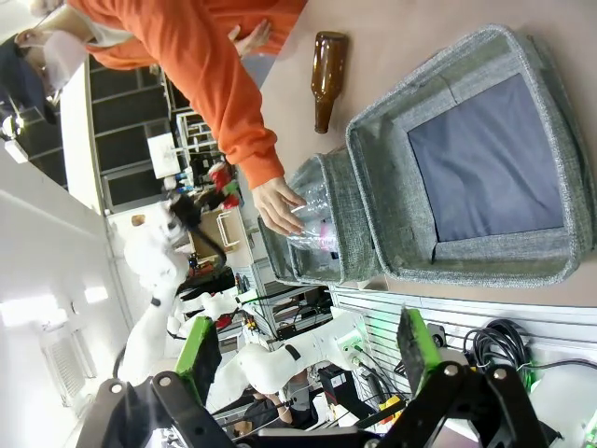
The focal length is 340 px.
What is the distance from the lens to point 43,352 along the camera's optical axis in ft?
6.414

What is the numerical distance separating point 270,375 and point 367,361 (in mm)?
324

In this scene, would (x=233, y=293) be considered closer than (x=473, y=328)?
No

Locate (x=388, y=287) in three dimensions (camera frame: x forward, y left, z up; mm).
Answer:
(614, -168, -105)

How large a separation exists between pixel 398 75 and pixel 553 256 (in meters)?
0.318

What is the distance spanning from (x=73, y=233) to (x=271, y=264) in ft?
12.104

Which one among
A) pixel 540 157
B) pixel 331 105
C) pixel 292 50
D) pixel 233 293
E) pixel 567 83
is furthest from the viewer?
pixel 233 293

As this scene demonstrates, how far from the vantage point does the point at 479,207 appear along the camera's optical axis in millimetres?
365

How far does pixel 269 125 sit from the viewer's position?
3.167 feet

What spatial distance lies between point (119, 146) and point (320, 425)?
5.468m

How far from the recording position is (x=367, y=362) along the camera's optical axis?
1.025 m

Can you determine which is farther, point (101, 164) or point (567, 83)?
point (101, 164)

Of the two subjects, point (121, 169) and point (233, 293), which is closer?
point (233, 293)

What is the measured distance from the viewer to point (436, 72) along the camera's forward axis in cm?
29.5

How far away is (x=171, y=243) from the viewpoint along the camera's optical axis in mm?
798

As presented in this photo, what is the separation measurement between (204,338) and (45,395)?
2.637 meters

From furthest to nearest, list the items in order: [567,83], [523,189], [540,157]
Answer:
[523,189] → [540,157] → [567,83]

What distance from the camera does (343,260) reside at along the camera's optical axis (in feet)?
1.682

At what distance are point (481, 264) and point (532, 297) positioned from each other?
77mm

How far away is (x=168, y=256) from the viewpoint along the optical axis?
79.0 cm

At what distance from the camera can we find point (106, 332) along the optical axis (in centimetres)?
366.3

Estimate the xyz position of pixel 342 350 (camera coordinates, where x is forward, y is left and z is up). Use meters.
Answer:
(1.026, -0.139, -0.379)

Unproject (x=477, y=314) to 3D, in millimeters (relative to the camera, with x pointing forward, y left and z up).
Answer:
(587, -348, -162)
